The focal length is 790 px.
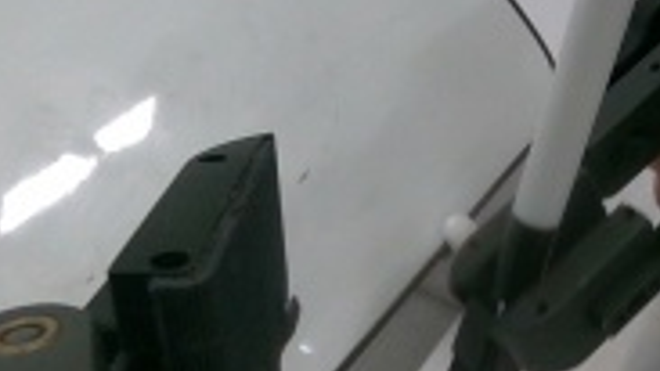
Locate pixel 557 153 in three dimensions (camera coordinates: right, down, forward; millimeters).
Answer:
(43, -6, 146)

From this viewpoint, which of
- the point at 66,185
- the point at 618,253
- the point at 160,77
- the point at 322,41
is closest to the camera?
the point at 618,253

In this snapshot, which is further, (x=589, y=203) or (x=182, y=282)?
(x=589, y=203)

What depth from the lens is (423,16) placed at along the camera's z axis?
0.298m

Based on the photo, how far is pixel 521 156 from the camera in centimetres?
30.1

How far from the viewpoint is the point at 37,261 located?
197 millimetres

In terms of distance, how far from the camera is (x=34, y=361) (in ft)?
0.249

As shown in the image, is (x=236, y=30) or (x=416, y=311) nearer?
(x=236, y=30)

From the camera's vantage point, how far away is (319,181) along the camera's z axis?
246mm

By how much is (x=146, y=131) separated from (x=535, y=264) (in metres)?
0.117

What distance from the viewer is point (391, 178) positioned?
261 millimetres

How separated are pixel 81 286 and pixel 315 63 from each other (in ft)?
0.347

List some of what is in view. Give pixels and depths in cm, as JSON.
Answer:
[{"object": "marker", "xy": [596, 30], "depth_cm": 13.3}]

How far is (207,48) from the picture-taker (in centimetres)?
24.3

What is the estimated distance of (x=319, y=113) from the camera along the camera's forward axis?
25.6 cm

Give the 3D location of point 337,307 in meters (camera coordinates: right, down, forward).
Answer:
(0.003, 0.036, 0.232)

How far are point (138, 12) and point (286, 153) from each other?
56 millimetres
